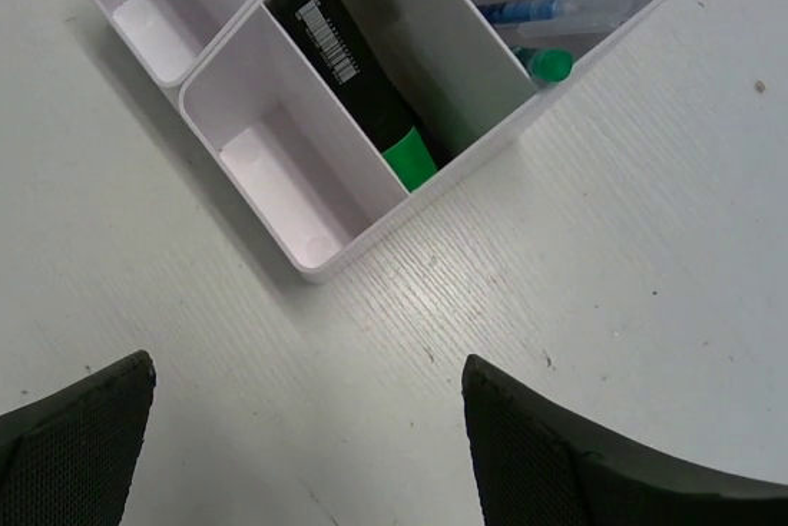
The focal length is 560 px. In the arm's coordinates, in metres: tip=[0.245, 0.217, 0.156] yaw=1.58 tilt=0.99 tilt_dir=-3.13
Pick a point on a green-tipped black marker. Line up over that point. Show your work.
Green-tipped black marker: pixel (360, 76)
Where the gripper would land: (316, 364)
Error right in the image: about 0.017 m
Error up in the image: about 0.115 m
Image right, in the arm's axes = (cos(yaw), sin(yaw)) = (cos(1.58), sin(1.58)) = (-0.009, 1.000)
Image up, in the arm's axes = (-sin(yaw), cos(yaw)) = (-1.000, -0.009)
Move = error right * image right + error up * image up = 0.017 * (-0.009, 1.000) + 0.115 * (-1.000, -0.009) = (-0.115, 0.016) m
New position = tip + move = (0.245, 0.217) + (-0.115, 0.016) = (0.130, 0.233) m
Length of the move = sqrt((-0.115)^2 + 0.016^2) = 0.116 m
Lined up before moving (within 0.02 m)? 0.116 >= 0.02, so no
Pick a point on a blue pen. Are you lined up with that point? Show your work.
Blue pen: pixel (545, 12)
Where the gripper would land: (316, 364)
Error right in the image: about 0.085 m
Error up in the image: about 0.131 m
Image right, in the arm's axes = (cos(yaw), sin(yaw)) = (cos(1.58), sin(1.58)) = (-0.009, 1.000)
Image up, in the arm's axes = (-sin(yaw), cos(yaw)) = (-1.000, -0.009)
Move = error right * image right + error up * image up = 0.085 * (-0.009, 1.000) + 0.131 * (-1.000, -0.009) = (-0.132, 0.084) m
New position = tip + move = (0.245, 0.217) + (-0.132, 0.084) = (0.113, 0.301) m
Length of the move = sqrt((-0.132)^2 + 0.084^2) = 0.156 m
Lined up (within 0.02 m)? 0.156 >= 0.02, so no
